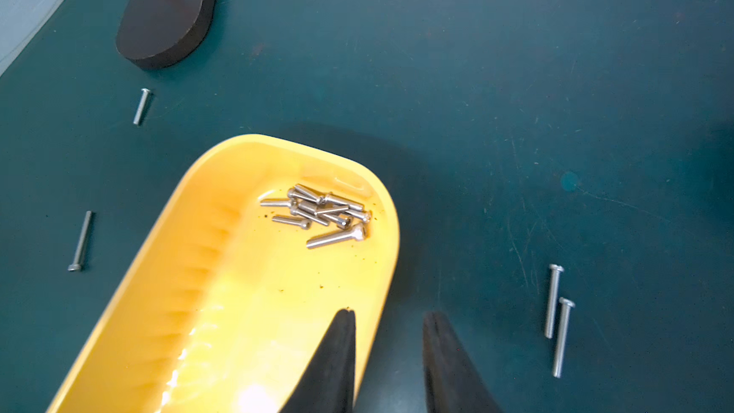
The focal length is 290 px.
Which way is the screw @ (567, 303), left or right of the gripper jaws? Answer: right
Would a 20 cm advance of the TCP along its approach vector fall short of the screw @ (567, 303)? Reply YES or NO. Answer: NO
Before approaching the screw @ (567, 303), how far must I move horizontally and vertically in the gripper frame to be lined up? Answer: right: 12.8 cm, down: 7.3 cm
